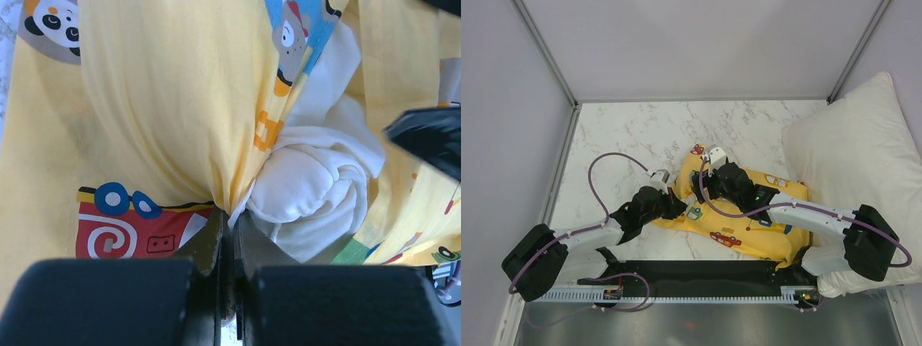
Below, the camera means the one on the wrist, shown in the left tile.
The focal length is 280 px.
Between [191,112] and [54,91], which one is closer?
[191,112]

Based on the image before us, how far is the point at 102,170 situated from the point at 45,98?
4.7 centimetres

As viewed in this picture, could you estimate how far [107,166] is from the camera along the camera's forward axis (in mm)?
154

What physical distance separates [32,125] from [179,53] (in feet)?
0.312

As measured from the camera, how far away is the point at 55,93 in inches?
5.83

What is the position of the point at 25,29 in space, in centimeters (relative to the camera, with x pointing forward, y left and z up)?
(14.2, 10.6, 7.3)

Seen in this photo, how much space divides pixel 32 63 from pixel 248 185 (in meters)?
0.129

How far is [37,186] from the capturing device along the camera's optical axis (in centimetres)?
14.4

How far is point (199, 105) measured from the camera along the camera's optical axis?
0.106 meters

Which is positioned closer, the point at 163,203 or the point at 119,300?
the point at 119,300

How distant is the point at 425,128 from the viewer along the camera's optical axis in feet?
0.273

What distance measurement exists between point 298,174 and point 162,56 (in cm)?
7.0

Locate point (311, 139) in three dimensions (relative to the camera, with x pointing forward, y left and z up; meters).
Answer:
(0.124, -0.034, 0.015)

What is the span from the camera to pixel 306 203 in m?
0.116

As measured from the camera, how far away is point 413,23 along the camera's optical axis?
147 millimetres

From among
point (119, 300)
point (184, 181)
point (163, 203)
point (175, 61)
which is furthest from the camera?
point (163, 203)

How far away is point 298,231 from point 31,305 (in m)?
0.116

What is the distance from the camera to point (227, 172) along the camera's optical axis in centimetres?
11.1

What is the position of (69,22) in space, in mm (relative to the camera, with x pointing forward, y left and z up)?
(148, 87, 80)

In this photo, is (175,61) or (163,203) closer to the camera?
(175,61)

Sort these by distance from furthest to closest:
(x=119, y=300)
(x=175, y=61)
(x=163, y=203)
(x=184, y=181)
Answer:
(x=163, y=203) → (x=184, y=181) → (x=175, y=61) → (x=119, y=300)

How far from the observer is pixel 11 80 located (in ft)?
0.458

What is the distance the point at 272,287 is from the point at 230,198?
8.5 cm
